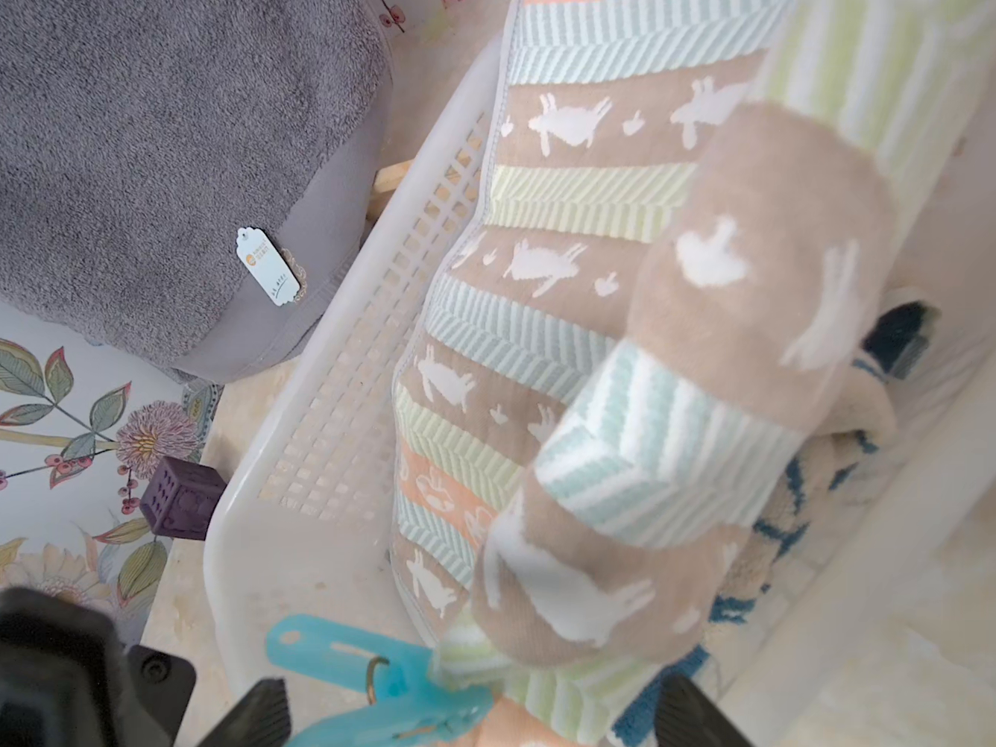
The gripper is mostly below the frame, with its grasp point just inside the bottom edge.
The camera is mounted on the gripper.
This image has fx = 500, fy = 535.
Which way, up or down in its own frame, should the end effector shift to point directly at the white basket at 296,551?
down
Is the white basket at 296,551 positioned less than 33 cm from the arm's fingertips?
yes
